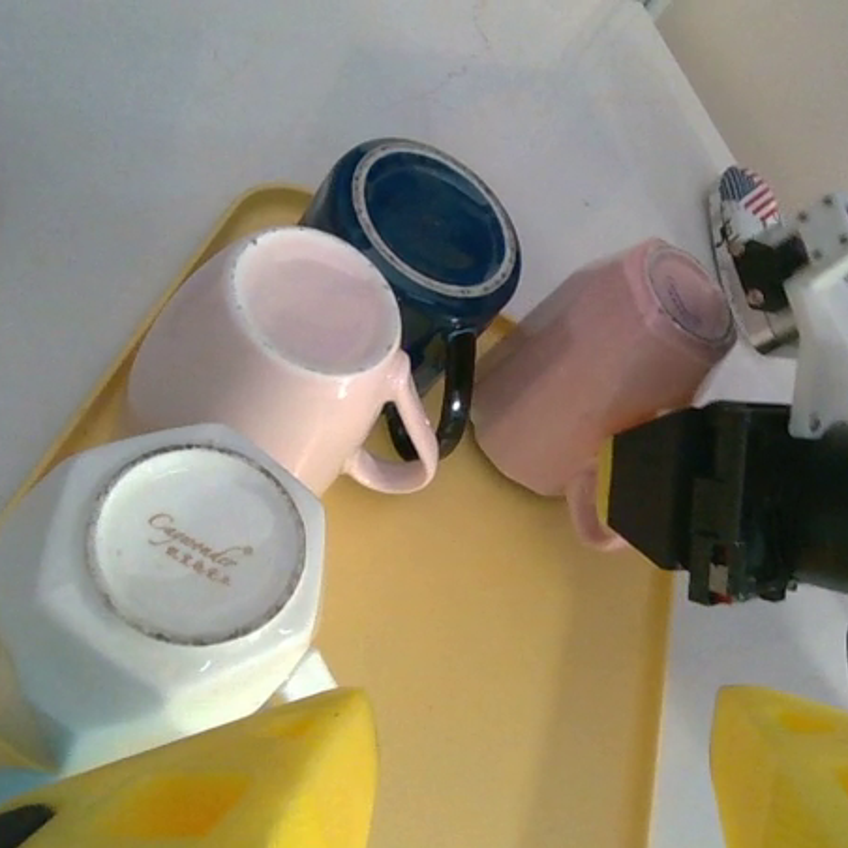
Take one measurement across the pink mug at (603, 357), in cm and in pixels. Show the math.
True size ~ 12.8 cm
Edges: (532, 489), (666, 244)
Size in the image = sqrt((666 - 532)**2 + (489 - 244)**2) = 279 px
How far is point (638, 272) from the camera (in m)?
0.28
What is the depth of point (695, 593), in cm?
25.0
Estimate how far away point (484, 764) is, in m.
0.29
